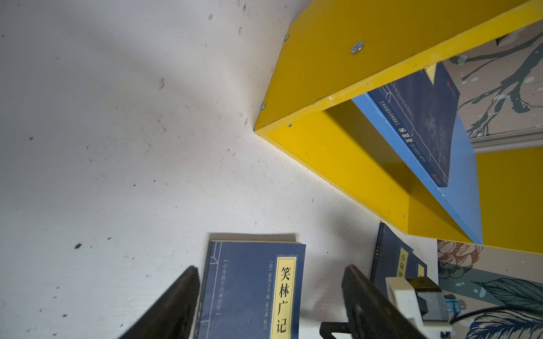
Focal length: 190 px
[request] What sign is the blue board located at [457, 197]'s horizontal offset from centre if rightward counts as positive, negative or positive?
[reply] Positive
[request] When adding a border on one side to centre the blue board located at [457, 197], which side is left without a border, right or left?
[reply] Left
